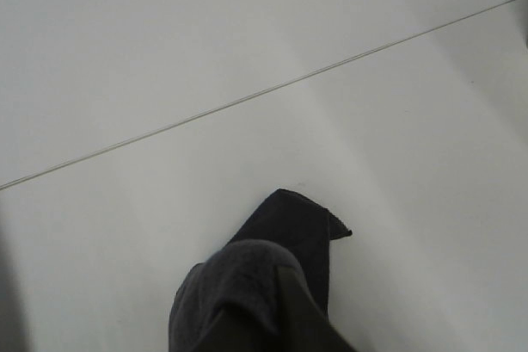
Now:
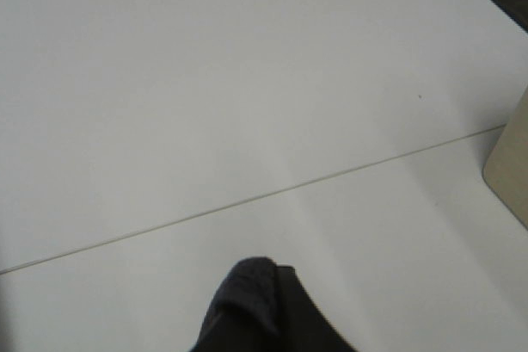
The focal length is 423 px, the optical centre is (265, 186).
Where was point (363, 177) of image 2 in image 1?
[385, 60]
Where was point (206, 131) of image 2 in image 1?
[200, 22]
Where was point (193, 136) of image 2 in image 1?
[185, 29]
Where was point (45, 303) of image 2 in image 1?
[42, 220]
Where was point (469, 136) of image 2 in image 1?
[510, 1]
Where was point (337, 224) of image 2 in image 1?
[356, 115]
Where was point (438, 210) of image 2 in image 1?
[475, 90]
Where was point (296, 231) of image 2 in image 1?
[309, 127]
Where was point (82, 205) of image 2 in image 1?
[70, 115]
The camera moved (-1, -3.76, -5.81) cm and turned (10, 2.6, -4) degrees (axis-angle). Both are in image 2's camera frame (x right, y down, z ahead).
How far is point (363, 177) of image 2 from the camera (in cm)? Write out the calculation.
In image 1: (385, 60)
Lens distortion: small
Without the rotation = (385, 60) rotated by (-10, -2.6, 4) degrees = (366, 146)
Parallax in y = 146 − 177 = -31 px
Pixels from centre = 146 − 186 = -40 px
Depth = (focal length × move down − pixels from centre × move ahead) ÷ parallax = (423 × (-3.76) − (-40) × (-5.81)) ÷ (-31) = (-1590.48 − 232.4) ÷ (-31) = -1822.88 ÷ (-31) = 58.8 cm
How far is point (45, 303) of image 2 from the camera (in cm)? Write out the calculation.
In image 1: (42, 220)
Lens distortion: small
Without the rotation = (42, 220) rotated by (-10, -2.6, 4) degrees = (6, 281)
Parallax in x = 6 − 45 = -39 px
Pixels from centre = 6 − 265 = -259 px
Depth = (focal length × move right − pixels from centre × move ahead) ÷ parallax = (423 × (-1) − (-259) × (-5.81)) ÷ (-39) = (-423 − 1504.79) ÷ (-39) = -1927.79 ÷ (-39) = 49.4 cm
